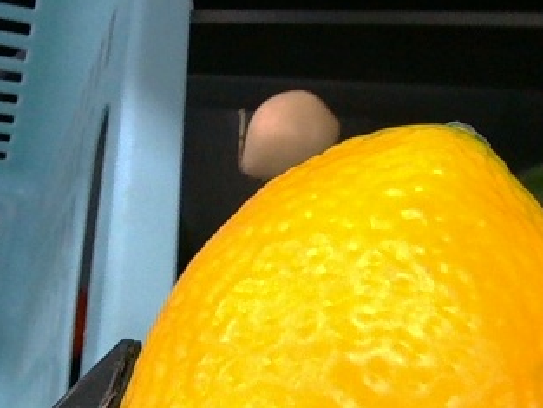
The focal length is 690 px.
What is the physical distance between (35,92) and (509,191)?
0.835ft

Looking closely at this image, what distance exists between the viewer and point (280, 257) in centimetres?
7.1

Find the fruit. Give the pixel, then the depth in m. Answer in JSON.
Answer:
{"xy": [382, 393], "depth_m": 0.063}

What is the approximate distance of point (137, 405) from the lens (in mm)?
73

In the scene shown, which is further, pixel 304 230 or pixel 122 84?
pixel 122 84

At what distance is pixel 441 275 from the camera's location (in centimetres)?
6.6

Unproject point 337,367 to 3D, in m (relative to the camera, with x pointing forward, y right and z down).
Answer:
(0.065, 0.006, 0.015)

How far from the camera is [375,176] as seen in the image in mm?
75

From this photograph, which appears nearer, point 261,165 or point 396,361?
point 396,361

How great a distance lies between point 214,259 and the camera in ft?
0.256

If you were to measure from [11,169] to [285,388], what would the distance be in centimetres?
30.3

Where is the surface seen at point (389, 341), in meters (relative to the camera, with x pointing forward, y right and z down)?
(0.064, 0.011, 0.013)

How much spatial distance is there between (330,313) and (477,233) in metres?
0.017

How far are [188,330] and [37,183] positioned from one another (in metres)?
0.285

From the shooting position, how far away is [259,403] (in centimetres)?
6.5

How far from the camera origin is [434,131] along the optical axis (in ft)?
0.274

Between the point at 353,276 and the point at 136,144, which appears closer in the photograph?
the point at 353,276

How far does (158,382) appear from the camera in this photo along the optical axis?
0.234 feet
